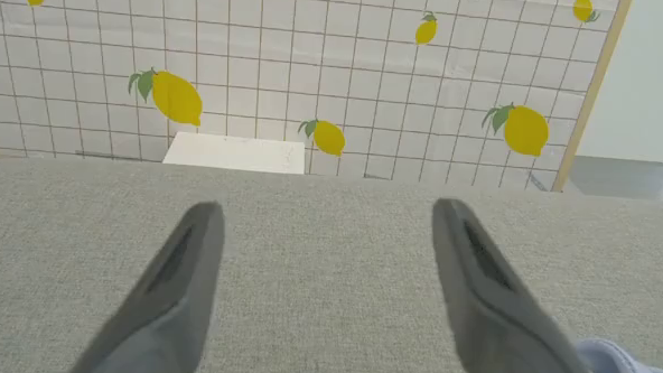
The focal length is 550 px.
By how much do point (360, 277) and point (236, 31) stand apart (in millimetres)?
626

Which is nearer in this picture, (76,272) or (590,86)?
(76,272)

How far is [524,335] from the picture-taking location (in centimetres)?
7.9

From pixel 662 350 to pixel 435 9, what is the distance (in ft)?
2.154

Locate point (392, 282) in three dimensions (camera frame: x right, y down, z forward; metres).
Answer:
(0.034, 0.054, 0.312)

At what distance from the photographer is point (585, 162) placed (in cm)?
118.4

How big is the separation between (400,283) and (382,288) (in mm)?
12

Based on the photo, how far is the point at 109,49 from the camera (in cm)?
84.7

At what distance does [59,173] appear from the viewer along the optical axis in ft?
1.292

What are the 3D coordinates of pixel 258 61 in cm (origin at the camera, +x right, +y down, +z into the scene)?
(-11.9, -20.3, 86.8)

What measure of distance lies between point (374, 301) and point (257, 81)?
2.130ft

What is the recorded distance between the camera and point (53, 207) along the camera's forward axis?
35.0 centimetres

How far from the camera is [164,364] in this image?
7.8 cm

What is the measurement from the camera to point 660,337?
11.68 inches

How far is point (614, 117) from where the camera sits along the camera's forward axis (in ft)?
3.706

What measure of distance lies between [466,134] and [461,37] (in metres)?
0.172

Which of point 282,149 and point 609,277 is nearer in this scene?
point 609,277

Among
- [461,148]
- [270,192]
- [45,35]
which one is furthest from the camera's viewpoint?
[461,148]

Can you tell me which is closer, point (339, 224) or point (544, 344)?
point (544, 344)

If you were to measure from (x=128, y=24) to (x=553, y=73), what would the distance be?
0.685 metres

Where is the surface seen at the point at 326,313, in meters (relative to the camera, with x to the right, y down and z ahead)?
(-0.003, 0.066, 0.286)

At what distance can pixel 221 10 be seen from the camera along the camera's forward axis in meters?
0.823

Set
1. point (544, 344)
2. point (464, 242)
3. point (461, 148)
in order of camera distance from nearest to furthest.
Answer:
point (544, 344) < point (464, 242) < point (461, 148)
